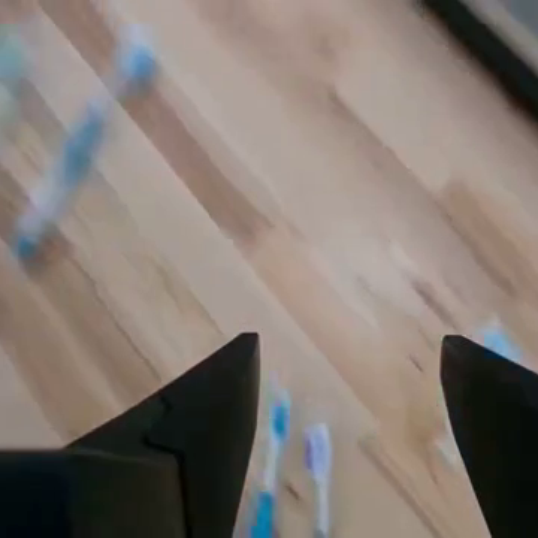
(1) How far is the toothbrush seen at (51, 199) laterally from where the fingertips are? [millimeters]
Solution: Left by 200 mm
(2) How much distance separates the camera from the toothbrush seen at (51, 199)? [millimeters]
Solution: 358 mm
